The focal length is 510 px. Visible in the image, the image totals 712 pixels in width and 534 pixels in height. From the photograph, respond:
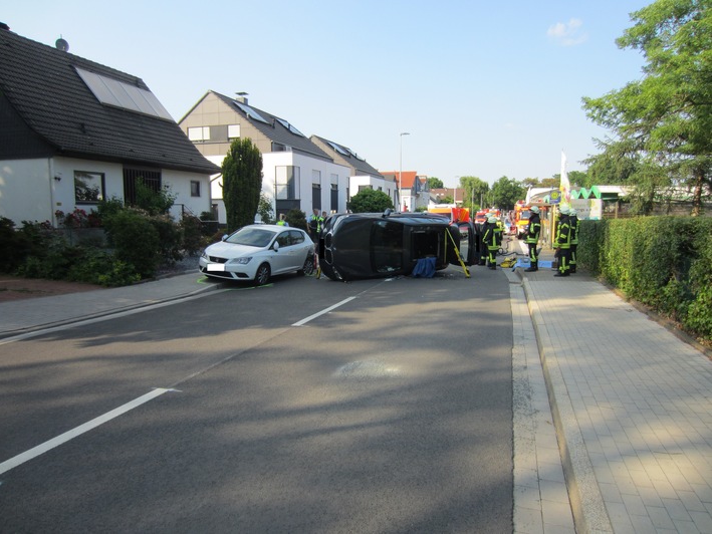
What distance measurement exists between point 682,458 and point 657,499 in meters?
0.71

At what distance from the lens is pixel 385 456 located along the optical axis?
3944mm

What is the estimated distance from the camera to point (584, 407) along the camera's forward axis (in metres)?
4.68

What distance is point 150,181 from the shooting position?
816 inches

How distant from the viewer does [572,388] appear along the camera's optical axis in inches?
203

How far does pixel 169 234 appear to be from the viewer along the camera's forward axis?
47.2 feet

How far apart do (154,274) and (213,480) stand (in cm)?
1109

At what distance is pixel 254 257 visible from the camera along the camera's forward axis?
42.7 ft

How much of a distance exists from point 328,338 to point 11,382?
3.94m

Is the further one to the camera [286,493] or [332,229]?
[332,229]

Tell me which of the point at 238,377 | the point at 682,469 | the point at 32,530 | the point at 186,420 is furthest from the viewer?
the point at 238,377

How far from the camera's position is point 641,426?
422 centimetres

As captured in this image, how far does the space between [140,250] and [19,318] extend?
4627 millimetres

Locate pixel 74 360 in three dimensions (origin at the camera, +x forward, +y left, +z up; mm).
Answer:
(6407, 3532, -1179)

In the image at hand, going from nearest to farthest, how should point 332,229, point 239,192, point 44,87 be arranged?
1. point 332,229
2. point 44,87
3. point 239,192

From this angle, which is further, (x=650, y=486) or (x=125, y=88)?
(x=125, y=88)

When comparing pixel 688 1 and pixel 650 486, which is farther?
pixel 688 1

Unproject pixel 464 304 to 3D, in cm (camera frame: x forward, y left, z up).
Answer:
(1074, -228, -79)

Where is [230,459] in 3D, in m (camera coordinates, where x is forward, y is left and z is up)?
(3.86, 0.95, -1.45)

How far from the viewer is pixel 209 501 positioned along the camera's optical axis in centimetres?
329

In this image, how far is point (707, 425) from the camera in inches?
166

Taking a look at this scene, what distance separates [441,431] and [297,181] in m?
33.0

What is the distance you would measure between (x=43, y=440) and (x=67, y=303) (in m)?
6.73
